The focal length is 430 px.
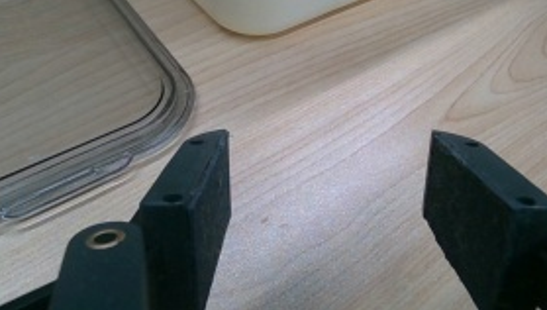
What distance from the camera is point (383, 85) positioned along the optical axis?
0.608 feet

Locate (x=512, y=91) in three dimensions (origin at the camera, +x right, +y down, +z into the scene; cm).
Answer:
(10.7, -2.8, 18.5)

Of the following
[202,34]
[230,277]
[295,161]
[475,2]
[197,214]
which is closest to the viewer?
[197,214]

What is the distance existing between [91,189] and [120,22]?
3.72 inches

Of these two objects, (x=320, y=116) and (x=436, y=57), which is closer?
(x=320, y=116)

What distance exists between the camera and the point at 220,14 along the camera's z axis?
0.645ft

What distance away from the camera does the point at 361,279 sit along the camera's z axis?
0.131 meters

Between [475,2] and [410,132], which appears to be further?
[475,2]

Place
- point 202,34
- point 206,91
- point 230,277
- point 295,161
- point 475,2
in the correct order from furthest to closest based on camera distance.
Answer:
point 475,2 > point 202,34 > point 206,91 > point 295,161 > point 230,277

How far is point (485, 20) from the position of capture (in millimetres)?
219

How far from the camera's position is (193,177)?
0.263 ft

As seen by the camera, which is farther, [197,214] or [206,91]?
[206,91]

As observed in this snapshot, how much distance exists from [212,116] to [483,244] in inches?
4.62

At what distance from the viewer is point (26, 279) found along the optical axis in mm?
128

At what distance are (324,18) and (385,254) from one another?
0.424 ft

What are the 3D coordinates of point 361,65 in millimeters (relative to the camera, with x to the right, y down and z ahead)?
(41, -41, 193)

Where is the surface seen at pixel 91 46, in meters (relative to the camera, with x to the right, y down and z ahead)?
(-0.082, -0.049, 0.194)

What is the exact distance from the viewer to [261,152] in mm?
160

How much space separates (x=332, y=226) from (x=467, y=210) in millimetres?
64

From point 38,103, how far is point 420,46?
0.171 m

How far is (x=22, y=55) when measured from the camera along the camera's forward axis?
0.188 m

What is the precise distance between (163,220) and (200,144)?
0.028 m

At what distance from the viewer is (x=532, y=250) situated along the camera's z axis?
0.227 feet
